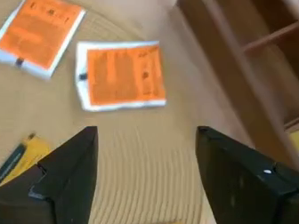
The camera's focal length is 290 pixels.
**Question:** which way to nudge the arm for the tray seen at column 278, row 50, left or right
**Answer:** That's right.

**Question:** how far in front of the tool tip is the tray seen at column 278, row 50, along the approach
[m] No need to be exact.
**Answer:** Something like 0.19 m.

